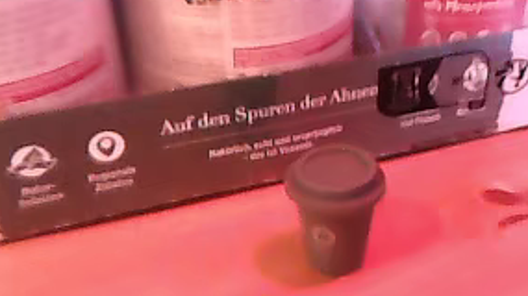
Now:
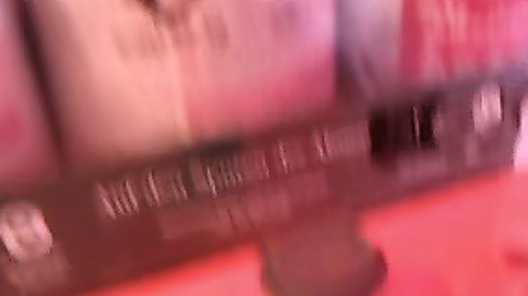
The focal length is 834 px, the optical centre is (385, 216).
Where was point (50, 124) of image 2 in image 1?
[124, 64]
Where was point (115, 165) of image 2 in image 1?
[175, 93]
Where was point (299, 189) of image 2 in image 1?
[319, 126]
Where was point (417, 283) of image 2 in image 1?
[410, 209]
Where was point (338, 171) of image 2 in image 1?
[351, 113]
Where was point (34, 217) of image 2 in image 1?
[111, 129]
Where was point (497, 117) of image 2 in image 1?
[483, 80]
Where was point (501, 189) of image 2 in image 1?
[485, 144]
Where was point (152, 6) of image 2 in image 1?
out of view
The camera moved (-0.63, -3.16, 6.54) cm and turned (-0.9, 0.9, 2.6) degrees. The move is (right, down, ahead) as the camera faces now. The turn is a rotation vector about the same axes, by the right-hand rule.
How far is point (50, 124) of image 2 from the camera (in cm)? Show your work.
Match in image 1: (124, 64)
Lens distortion: small
Without the rotation = (124, 64) rotated by (0.9, -0.9, -2.6) degrees = (102, 62)
Disparity in y = 62 - 124 = -62 px
Pixels from centre = 62 - 216 = -154 px
Depth = (focal length * move down - pixels from centre * move ahead) / disparity = (834 * (-3.16) - (-154) * 6.54) / (-62) = (-2635.44 - (-1007.16)) / (-62) = -1628.28 / (-62) = 26.3 cm
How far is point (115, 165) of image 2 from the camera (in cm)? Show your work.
Match in image 1: (175, 93)
Lens distortion: small
Without the rotation = (175, 93) rotated by (0.9, -0.9, -2.6) degrees = (155, 89)
Disparity in y = 89 - 165 = -76 px
Pixels from centre = 89 - 216 = -127 px
Depth = (focal length * move down - pixels from centre * move ahead) / disparity = (834 * (-3.16) - (-127) * 6.54) / (-76) = (-2635.44 - (-830.58)) / (-76) = -1804.86 / (-76) = 23.7 cm
